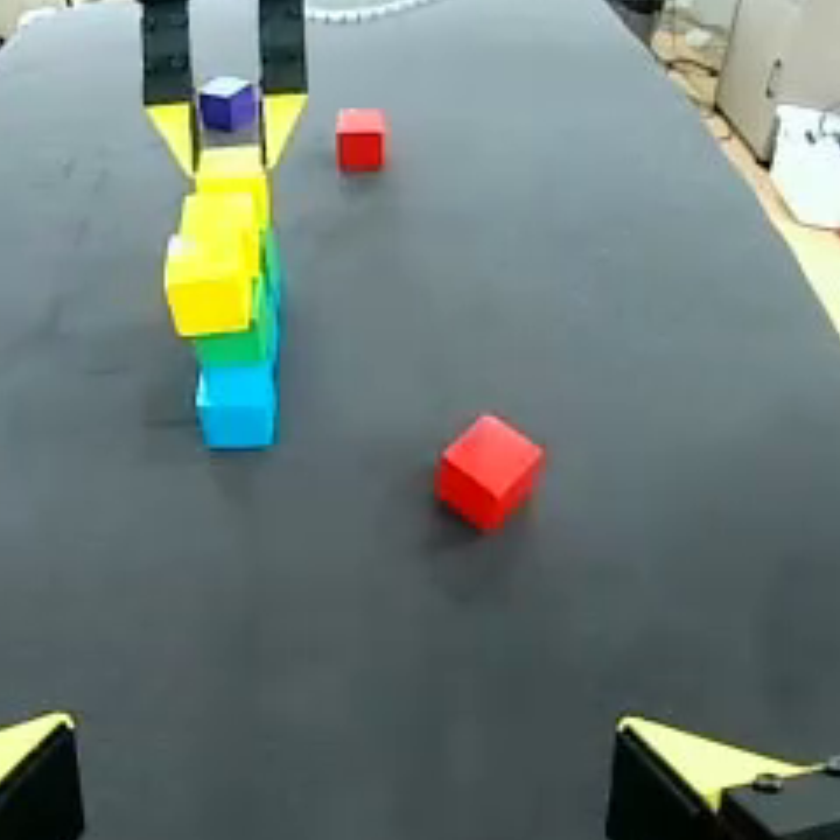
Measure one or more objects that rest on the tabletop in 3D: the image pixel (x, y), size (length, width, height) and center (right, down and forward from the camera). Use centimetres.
1. red cube: [488, 470]; [3.6, 3.4, 2.7]; [3.0, 2.5, 30.8] cm
2. blue cube: [236, 404]; [3.1, 2.3, 3.2]; [-8.1, -0.4, 32.3] cm

